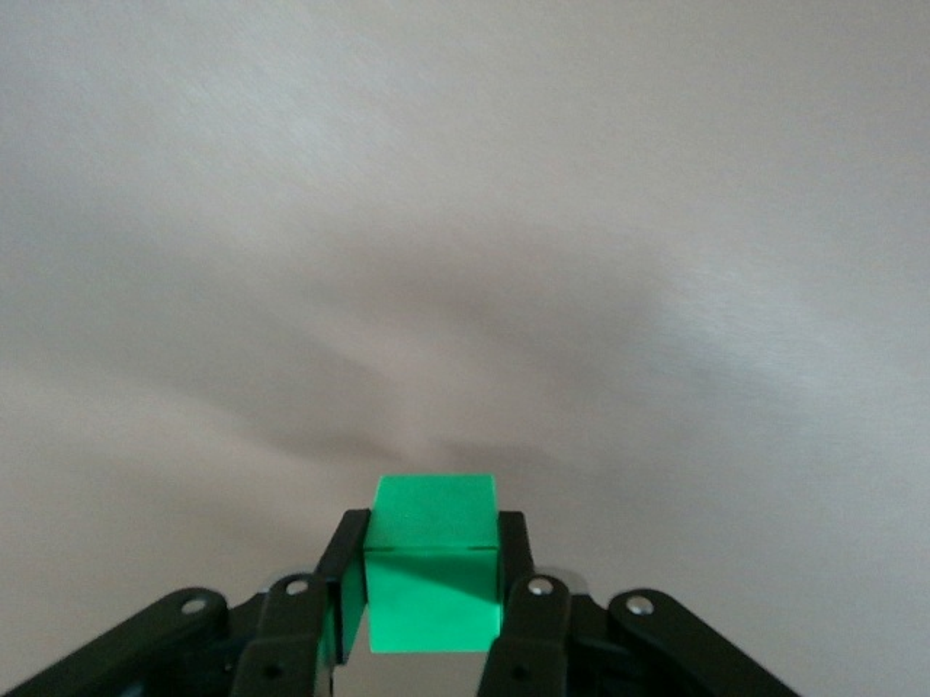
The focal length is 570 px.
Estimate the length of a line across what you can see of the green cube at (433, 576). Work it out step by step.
Physical size ≈ 4.7 cm
Edge pixels: (433, 475), (433, 652)
Size in the image = 652 - 475 = 177 px
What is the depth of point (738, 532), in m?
0.255
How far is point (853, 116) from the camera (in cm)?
20.6
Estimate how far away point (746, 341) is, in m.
0.229
